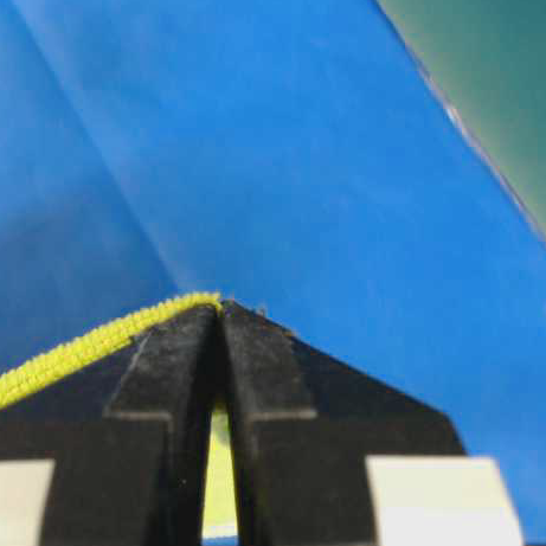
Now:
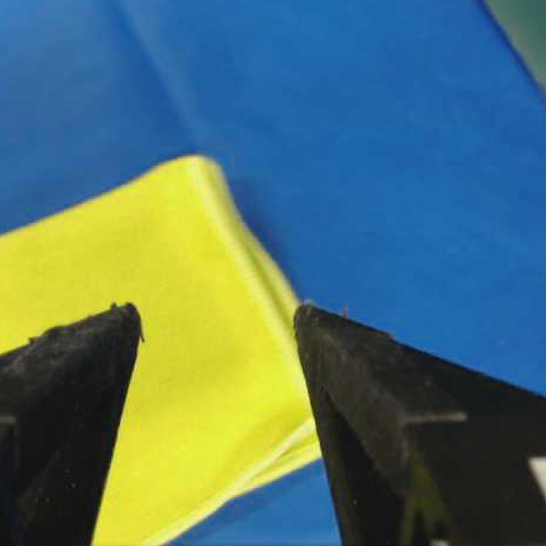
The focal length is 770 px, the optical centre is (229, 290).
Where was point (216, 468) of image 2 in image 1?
hidden
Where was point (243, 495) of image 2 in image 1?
hidden
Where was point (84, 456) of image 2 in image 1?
on the gripper
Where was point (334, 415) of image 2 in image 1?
on the gripper
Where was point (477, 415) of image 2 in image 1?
on the gripper
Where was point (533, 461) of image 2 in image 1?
on the gripper
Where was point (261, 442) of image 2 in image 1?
hidden
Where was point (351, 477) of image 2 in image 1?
on the gripper
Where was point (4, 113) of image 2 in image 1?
out of view
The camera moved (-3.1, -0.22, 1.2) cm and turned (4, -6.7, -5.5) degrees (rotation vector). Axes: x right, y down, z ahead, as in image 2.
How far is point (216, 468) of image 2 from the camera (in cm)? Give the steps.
In image 1: hidden, so can't triangulate
Depth by eye ≈ 30.8 cm
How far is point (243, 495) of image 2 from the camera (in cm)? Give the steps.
In image 1: hidden, so can't triangulate
Depth by eye ≈ 30.8 cm
